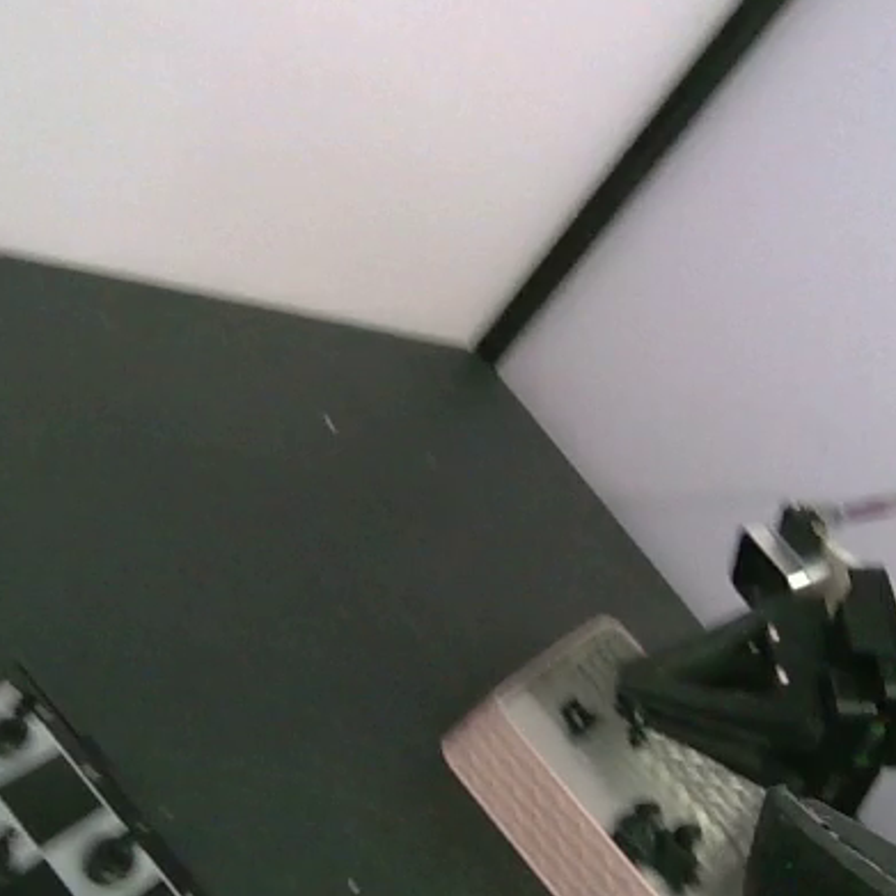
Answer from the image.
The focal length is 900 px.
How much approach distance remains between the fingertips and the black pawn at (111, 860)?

To be level with the black pawn at (111, 860), the gripper must still advance 16.6 centimeters.

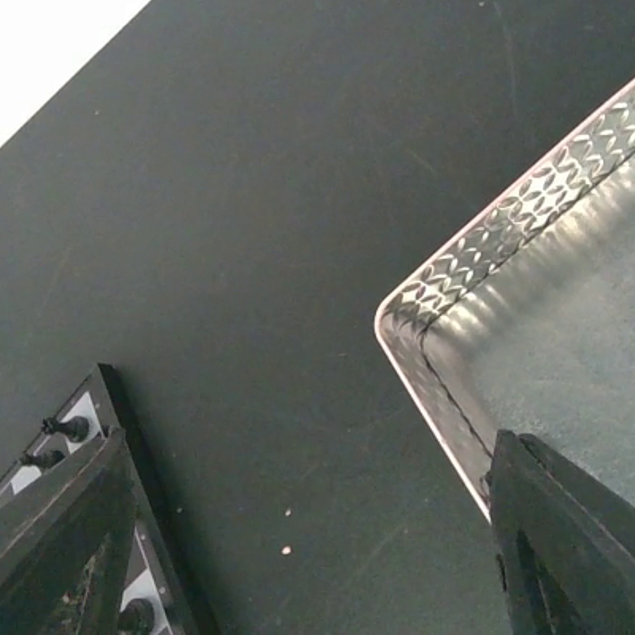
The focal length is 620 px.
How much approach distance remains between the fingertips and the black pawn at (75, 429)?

To be level with the black pawn at (75, 429), the gripper must still advance 23.7 centimeters.

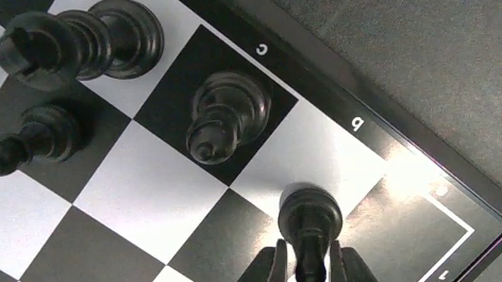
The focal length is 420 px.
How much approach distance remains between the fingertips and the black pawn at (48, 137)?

To be level with the black pawn at (48, 137), the gripper must still advance 1.6 centimeters.

